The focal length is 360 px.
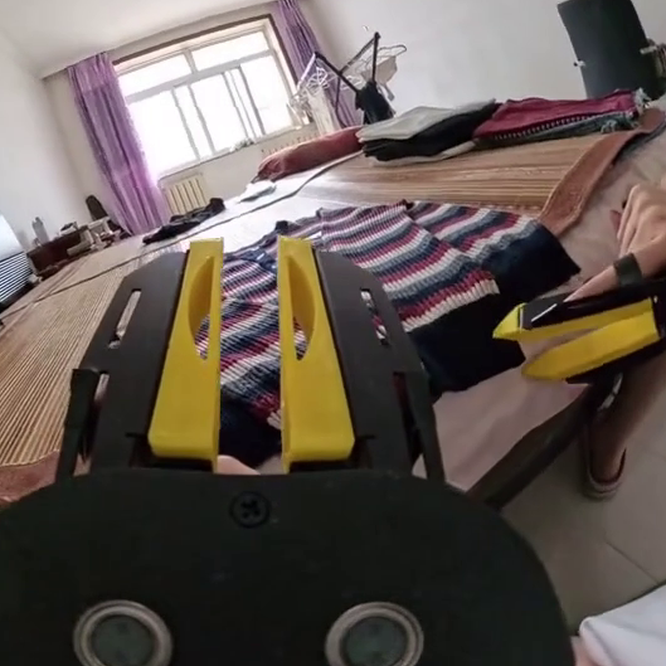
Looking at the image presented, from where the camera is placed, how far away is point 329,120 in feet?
15.019

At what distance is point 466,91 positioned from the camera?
12.050ft

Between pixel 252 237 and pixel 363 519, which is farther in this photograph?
pixel 252 237

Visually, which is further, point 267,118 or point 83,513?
point 267,118

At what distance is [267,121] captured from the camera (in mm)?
5634

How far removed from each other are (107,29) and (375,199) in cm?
583.6

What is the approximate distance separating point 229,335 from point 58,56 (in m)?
6.456

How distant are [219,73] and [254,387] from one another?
22.316 ft

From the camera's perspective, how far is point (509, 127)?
1004 millimetres

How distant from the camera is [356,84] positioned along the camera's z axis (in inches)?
152.21

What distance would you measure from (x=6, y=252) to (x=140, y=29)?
4.668 m

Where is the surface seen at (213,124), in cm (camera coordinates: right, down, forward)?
(-206.1, -371.5, 532.4)

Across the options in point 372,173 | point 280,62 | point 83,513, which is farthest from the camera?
point 280,62

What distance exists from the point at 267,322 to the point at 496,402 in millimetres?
366

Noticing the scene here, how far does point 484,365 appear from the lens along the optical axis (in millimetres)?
445

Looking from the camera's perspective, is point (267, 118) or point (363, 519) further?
point (267, 118)

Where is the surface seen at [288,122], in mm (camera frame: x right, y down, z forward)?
(-693, -3844, 5734)

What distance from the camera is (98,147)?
4.473m

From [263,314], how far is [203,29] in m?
6.799

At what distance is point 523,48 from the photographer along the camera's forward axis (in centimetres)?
271.6

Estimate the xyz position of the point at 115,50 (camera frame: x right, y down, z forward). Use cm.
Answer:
(-364.7, -479.1, 397.3)

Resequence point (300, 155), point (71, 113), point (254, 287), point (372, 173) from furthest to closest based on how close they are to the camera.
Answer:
point (71, 113), point (300, 155), point (372, 173), point (254, 287)

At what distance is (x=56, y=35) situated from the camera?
272.1 cm
